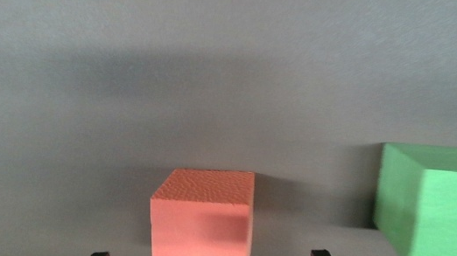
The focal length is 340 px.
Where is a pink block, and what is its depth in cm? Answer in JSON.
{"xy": [201, 208], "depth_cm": 18.4}
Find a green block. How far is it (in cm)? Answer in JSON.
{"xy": [443, 212], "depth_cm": 17.8}
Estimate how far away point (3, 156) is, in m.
0.268
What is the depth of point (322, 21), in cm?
21.9
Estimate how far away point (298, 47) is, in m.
0.224
